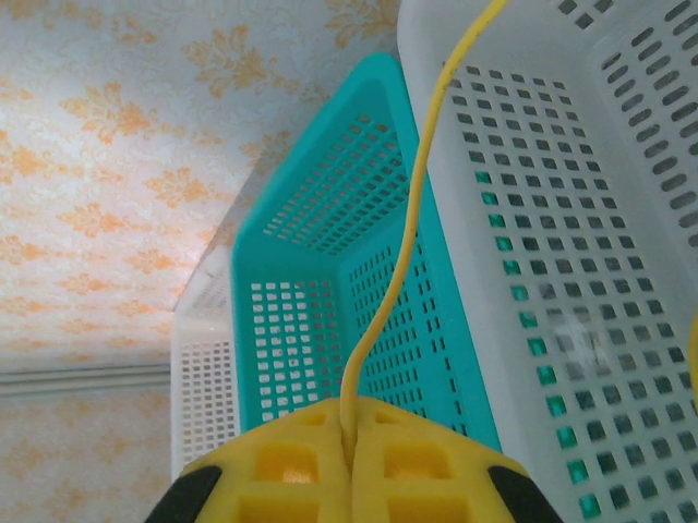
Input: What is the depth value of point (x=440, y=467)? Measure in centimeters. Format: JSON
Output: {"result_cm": 7.0}
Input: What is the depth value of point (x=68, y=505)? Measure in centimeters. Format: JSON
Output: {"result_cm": 68.3}
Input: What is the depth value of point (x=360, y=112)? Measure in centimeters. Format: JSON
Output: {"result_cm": 26.2}
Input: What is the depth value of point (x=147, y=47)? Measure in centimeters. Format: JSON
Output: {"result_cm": 25.9}
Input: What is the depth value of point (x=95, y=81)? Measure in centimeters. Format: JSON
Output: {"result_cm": 27.2}
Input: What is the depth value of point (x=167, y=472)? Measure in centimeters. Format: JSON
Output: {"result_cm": 77.4}
